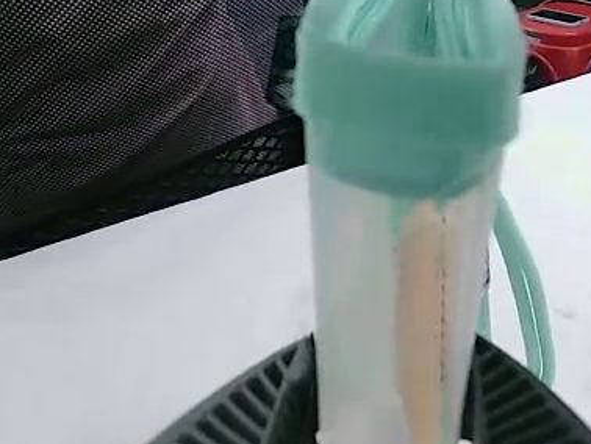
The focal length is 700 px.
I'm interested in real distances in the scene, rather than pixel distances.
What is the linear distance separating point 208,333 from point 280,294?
0.162ft

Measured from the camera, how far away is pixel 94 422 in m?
0.362

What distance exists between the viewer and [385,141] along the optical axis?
0.314 feet

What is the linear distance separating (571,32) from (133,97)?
1812 mm

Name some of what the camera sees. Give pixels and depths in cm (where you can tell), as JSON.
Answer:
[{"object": "black mesh chair", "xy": [99, 46]}, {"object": "pouch", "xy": [404, 89], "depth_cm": 9.1}]

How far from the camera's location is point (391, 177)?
98 mm

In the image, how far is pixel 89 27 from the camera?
0.702m

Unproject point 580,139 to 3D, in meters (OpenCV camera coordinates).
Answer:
(0.227, -0.065, 0.544)

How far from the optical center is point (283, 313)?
413 mm

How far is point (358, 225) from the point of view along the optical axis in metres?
0.105

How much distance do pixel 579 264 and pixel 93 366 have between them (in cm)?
28.2

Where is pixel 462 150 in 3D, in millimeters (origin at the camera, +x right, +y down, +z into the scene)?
(23, -10, 95)

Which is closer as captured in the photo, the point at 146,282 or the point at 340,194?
the point at 340,194

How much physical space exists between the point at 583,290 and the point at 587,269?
0.065 feet

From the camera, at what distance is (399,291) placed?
10.8cm

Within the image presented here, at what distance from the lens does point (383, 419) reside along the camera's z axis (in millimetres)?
119

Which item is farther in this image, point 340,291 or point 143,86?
point 143,86

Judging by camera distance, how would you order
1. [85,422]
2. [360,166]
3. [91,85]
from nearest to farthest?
[360,166]
[85,422]
[91,85]
